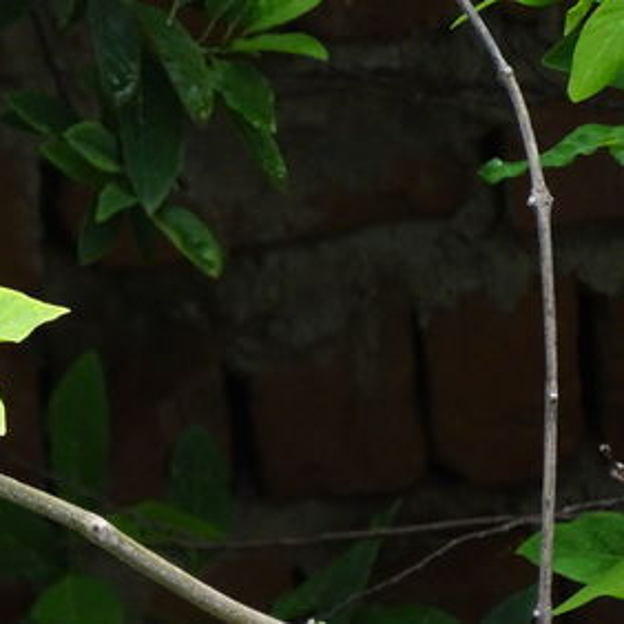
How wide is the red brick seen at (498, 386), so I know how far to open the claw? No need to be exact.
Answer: 0.1 m
